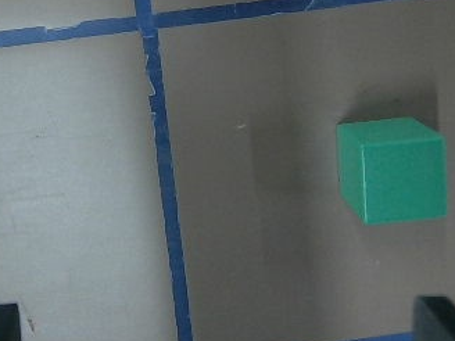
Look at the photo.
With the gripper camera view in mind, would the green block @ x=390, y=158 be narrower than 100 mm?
Yes.
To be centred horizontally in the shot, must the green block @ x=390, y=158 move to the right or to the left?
left
